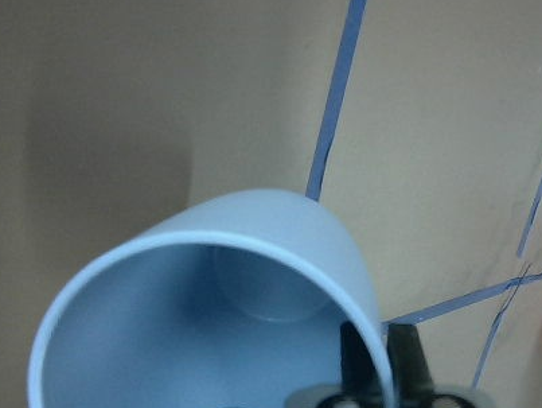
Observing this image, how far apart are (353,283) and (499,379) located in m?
0.409

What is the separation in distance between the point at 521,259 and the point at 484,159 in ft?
0.414

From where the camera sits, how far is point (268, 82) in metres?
0.219

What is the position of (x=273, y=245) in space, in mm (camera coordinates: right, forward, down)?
(1, 129, 8)

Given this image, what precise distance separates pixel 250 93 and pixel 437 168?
13.7cm

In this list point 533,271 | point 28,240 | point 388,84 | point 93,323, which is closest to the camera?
point 93,323

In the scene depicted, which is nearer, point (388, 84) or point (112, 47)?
point (112, 47)

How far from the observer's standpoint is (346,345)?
0.141 meters

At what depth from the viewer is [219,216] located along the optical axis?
0.145 metres

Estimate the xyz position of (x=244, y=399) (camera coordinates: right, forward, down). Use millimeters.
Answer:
(-8, 195, 60)

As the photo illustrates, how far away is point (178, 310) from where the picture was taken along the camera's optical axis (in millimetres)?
208

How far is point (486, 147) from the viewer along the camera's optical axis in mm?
343

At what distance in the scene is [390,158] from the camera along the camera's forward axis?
0.933 feet

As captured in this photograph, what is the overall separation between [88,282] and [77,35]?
7.2cm

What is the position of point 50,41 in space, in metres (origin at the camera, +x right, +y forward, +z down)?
(-0.056, 0.166, -0.041)

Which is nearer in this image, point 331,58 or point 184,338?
point 184,338

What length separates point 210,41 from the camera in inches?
7.78

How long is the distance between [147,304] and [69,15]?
0.083 m

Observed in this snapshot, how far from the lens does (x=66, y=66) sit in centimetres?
17.1

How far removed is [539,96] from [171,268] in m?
0.267

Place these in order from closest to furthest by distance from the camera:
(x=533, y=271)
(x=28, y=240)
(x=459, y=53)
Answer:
(x=28, y=240), (x=459, y=53), (x=533, y=271)

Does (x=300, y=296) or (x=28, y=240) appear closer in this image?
(x=28, y=240)

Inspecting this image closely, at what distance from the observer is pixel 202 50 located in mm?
197
